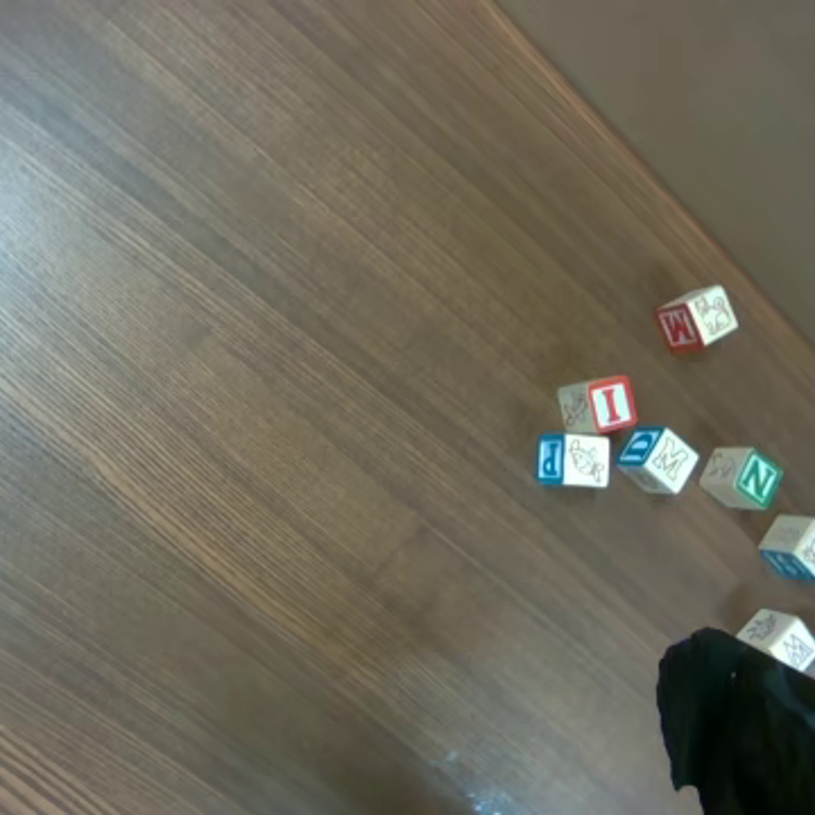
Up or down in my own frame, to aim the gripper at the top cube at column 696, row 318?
down
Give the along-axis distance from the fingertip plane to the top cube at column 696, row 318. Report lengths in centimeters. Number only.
36.8
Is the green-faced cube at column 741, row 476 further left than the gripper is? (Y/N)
N
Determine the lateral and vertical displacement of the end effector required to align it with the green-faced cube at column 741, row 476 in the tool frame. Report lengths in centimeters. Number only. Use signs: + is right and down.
[+26.0, +16.8]
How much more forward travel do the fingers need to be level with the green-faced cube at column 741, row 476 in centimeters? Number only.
32.5
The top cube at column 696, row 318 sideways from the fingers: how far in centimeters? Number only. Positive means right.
+23.0
